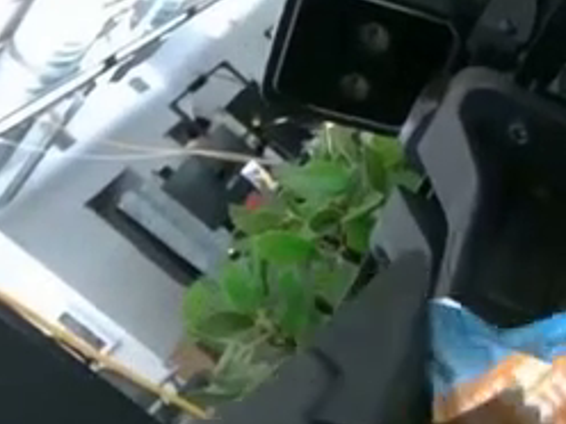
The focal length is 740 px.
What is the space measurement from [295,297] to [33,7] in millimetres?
4784

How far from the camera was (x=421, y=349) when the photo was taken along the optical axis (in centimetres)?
8.4

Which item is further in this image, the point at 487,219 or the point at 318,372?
the point at 487,219

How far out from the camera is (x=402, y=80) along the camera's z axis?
0.204m

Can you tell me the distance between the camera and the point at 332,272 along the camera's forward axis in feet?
1.425

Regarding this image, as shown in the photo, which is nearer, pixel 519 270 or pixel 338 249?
pixel 519 270

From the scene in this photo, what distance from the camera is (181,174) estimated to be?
4.805m

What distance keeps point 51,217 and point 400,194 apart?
6538 mm

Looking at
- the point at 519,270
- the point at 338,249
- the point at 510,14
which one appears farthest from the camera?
the point at 338,249

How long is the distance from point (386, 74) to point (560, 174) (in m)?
0.063

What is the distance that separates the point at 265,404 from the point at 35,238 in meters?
6.632

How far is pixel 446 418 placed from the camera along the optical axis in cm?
8.4

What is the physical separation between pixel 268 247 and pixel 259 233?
0.068 ft

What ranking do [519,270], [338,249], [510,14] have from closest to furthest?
[519,270] < [510,14] < [338,249]

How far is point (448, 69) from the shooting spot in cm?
19.6

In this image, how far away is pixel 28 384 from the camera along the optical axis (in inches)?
95.49

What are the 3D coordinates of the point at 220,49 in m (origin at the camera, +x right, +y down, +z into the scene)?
(-0.458, -1.244, 5.723)

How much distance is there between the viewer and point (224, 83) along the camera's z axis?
560.6cm

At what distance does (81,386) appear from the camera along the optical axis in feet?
8.160

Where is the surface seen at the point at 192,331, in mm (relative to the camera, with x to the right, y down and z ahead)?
(-51, 71, 474)

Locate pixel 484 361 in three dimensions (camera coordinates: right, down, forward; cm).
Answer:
(2.3, 1.7, 8.4)

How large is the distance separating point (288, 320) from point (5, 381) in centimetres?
216.0

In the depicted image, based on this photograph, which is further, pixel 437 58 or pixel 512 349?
pixel 437 58
